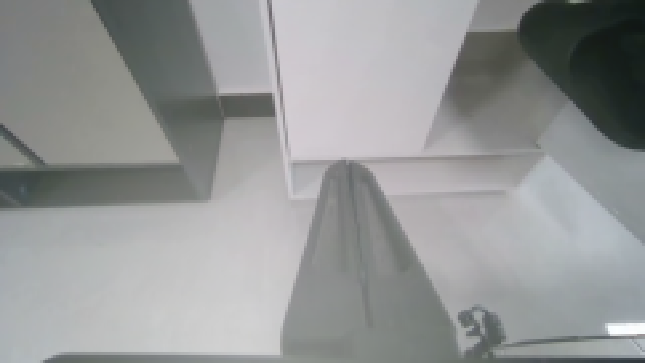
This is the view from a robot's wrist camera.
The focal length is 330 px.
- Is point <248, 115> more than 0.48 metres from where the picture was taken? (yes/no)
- Yes.
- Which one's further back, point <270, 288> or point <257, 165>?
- Point <257, 165>.
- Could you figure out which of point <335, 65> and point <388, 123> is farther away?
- Point <388, 123>.
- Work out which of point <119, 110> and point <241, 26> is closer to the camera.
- Point <119, 110>.
